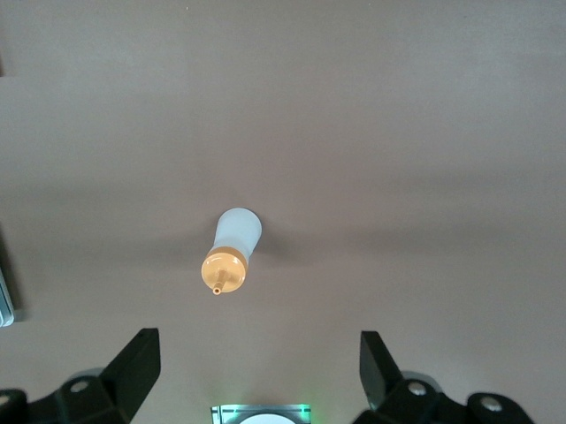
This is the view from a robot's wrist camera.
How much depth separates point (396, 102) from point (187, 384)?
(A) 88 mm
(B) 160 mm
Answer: (B) 160 mm
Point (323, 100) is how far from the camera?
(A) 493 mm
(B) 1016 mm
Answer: (A) 493 mm
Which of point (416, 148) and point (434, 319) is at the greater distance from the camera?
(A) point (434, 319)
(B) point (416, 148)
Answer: (A) point (434, 319)
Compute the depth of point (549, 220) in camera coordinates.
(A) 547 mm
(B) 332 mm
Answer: (A) 547 mm
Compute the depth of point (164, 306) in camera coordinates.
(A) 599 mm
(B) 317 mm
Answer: (A) 599 mm
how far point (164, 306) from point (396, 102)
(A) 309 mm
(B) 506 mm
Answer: (B) 506 mm
